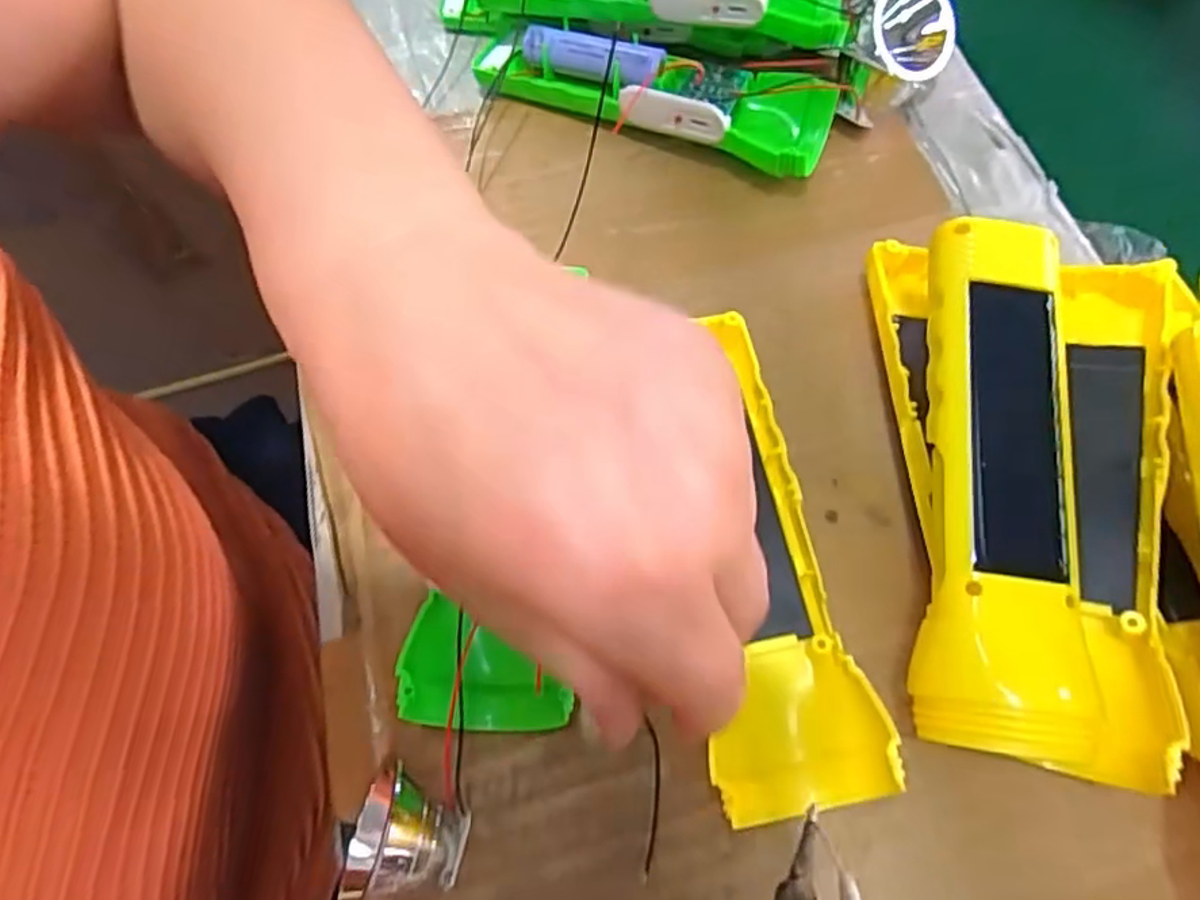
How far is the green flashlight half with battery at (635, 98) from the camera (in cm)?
34.9
